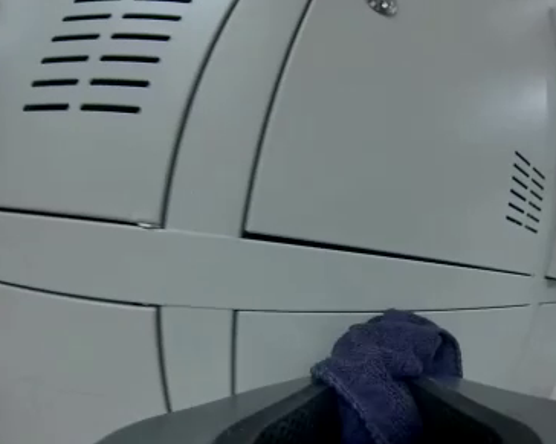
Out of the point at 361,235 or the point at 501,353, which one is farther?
the point at 501,353

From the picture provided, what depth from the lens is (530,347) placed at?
0.437 ft

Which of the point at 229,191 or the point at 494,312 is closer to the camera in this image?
the point at 229,191

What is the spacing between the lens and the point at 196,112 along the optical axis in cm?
9.5

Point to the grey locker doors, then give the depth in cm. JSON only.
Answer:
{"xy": [378, 133], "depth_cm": 10.4}

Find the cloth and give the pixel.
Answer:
(387, 363)

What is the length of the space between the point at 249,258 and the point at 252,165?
0.038m

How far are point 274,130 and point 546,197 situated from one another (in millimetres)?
253

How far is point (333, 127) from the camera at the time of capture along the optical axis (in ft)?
0.333

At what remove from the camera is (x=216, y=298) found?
97mm

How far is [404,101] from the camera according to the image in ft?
0.344

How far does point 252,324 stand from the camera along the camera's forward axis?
0.326 feet

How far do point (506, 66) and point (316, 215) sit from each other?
207 mm

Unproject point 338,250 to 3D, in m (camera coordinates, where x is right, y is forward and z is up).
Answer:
(0.027, 0.104, -0.013)

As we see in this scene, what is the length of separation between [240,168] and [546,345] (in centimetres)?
41.2

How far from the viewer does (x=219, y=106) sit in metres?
0.096

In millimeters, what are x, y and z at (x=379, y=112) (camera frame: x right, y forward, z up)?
(46, 104, 56)

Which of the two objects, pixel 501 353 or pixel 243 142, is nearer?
pixel 243 142

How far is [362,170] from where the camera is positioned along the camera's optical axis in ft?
0.339
